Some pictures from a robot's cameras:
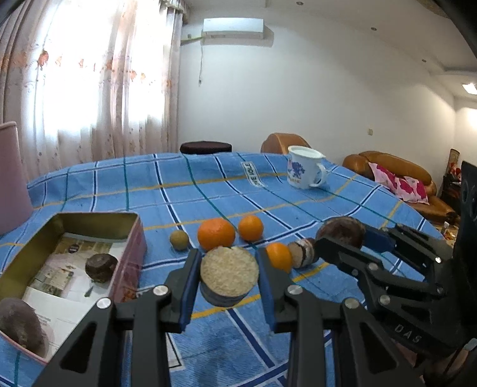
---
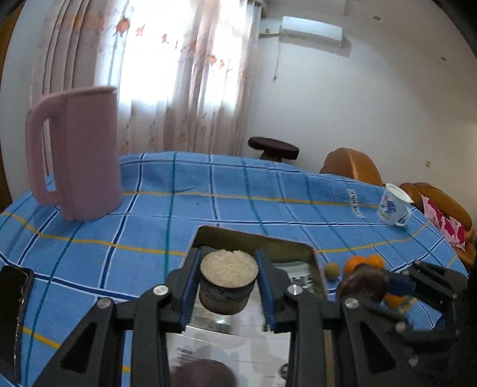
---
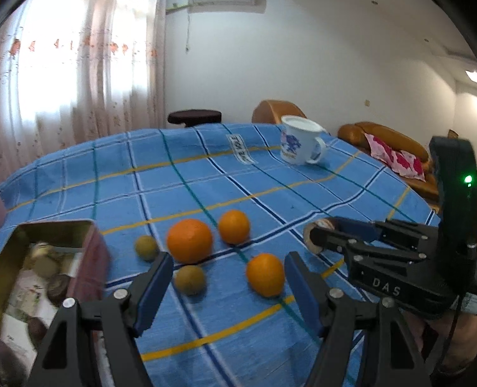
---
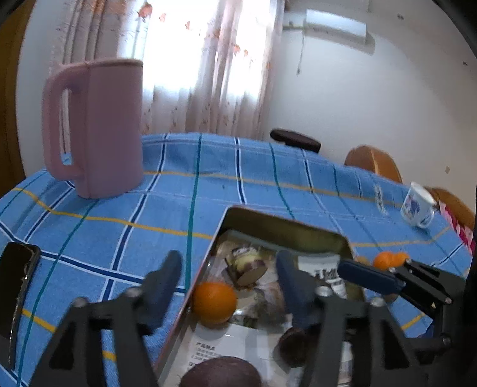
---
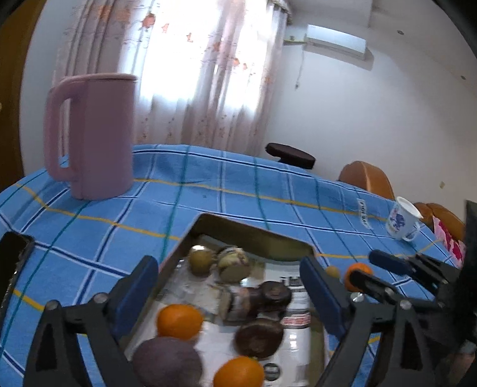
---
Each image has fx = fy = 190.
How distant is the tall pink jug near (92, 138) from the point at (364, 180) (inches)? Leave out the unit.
62.9
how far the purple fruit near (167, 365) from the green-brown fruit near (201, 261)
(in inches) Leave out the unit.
4.8
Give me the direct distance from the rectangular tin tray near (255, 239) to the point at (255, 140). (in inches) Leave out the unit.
89.4
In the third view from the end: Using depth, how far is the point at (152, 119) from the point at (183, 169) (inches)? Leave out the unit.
79.3
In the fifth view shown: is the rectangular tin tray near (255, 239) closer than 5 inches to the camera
no
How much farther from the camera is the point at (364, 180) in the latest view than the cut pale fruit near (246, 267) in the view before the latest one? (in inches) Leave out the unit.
43.8
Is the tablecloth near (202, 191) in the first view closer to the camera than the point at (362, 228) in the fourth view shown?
no
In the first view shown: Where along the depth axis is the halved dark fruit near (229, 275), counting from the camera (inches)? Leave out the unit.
3.8
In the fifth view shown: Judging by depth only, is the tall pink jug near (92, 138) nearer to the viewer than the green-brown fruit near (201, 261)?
no
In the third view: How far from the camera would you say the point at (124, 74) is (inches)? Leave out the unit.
51.2
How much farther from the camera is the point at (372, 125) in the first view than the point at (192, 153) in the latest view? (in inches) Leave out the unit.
73.8
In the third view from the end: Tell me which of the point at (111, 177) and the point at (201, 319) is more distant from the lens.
point at (111, 177)
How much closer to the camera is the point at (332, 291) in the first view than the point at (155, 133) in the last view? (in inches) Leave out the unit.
36.2
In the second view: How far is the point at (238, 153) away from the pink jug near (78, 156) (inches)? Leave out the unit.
93.9
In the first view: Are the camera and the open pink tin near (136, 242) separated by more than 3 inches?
yes
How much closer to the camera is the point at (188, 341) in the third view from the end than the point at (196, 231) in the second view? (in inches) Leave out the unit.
3.9
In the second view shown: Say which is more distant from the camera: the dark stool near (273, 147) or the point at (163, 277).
dark stool near (273, 147)
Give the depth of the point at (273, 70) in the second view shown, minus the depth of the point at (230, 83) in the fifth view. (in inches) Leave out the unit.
26.5
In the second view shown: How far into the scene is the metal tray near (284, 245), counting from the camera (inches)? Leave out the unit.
9.0
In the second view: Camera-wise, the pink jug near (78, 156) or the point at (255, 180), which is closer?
pink jug near (78, 156)
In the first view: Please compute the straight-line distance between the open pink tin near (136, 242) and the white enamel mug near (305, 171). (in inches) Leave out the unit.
16.4
